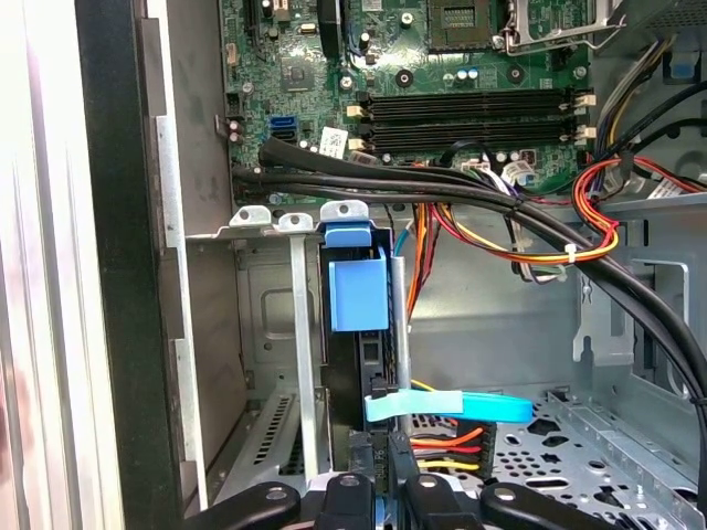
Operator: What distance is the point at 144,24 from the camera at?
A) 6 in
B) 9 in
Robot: A)
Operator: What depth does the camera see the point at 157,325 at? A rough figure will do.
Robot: 6 in.
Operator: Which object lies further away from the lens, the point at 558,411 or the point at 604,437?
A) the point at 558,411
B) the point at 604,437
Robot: A)
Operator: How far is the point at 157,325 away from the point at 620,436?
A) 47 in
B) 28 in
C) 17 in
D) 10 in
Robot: D)
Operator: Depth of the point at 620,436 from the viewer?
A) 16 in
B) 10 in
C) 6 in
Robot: B)
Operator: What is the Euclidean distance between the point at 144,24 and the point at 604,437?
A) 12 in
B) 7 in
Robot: A)
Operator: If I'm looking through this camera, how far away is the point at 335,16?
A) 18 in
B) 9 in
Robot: B)
